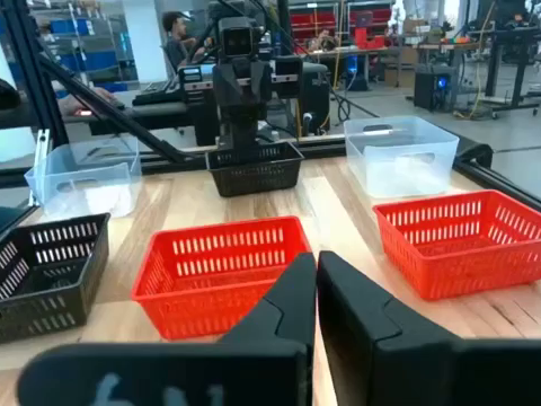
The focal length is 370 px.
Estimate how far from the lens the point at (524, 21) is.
397 cm or so.
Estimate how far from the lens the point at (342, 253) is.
43 cm or so.
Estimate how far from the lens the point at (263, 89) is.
53 cm or so.
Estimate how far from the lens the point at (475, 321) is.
31 cm or so.
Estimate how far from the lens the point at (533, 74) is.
429 cm or so.
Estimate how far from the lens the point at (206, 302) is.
30 cm or so.
